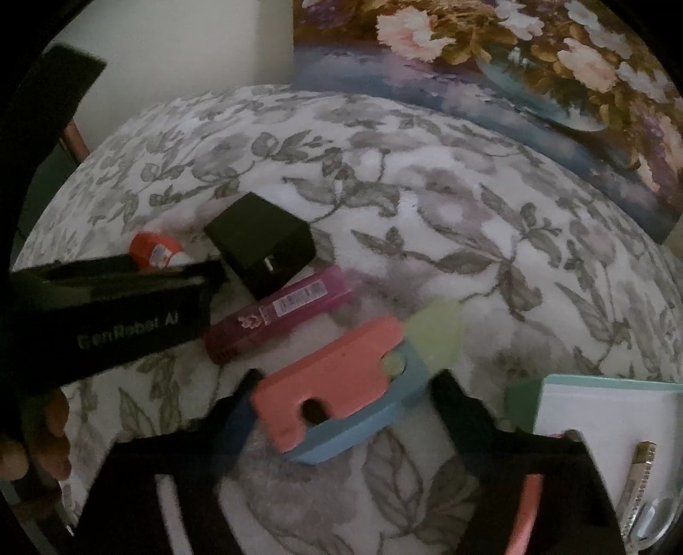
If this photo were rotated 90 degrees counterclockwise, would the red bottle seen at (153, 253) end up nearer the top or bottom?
bottom
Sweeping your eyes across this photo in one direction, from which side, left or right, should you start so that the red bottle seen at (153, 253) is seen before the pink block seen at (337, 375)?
left
